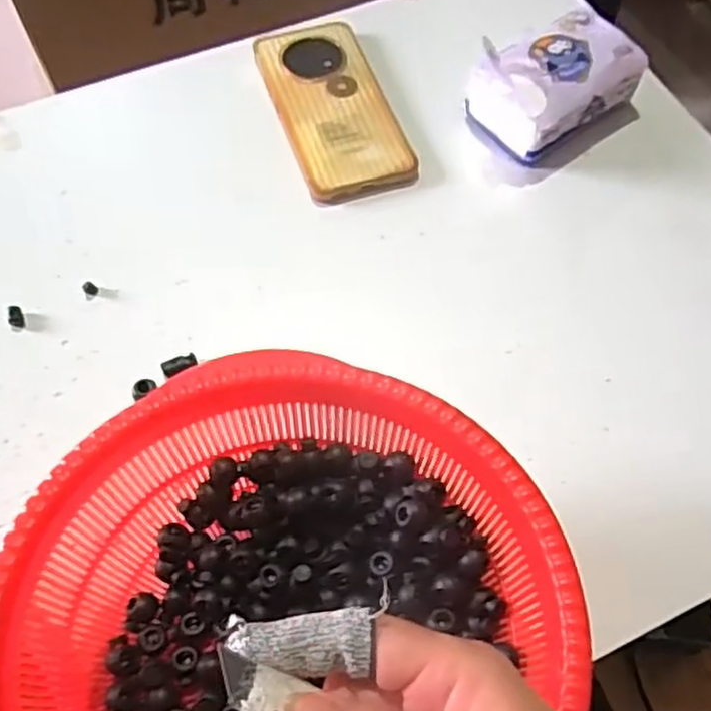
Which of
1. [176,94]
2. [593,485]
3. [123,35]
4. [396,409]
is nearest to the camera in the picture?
[396,409]

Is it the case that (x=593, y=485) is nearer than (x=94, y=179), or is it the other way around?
(x=593, y=485)

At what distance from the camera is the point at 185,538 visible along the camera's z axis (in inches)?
13.91

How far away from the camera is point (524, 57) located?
1.672 feet

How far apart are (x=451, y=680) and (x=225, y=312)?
30.1cm

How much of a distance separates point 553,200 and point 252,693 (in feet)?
1.287

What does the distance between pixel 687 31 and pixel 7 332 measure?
52.62 inches

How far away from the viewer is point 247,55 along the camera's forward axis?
1.881ft

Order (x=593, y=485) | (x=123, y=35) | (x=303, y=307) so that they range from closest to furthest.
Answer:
(x=593, y=485)
(x=303, y=307)
(x=123, y=35)

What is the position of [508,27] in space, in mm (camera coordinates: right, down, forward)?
(116, -242, 577)

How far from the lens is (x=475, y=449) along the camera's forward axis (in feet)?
1.031

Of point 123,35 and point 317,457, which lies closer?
point 317,457

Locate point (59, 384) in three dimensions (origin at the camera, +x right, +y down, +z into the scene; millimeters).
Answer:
(-174, 19, 433)

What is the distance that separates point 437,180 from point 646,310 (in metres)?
0.168

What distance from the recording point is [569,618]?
273 mm

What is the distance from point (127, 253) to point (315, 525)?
0.238 metres

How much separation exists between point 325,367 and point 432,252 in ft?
0.593

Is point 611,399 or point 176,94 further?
point 176,94

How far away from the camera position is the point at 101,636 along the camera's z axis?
331mm

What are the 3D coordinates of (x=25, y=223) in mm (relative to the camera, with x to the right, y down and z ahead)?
(-215, -84, 497)

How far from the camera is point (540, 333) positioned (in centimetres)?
45.2

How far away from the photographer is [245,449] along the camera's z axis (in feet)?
1.187

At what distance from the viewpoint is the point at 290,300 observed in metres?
0.472
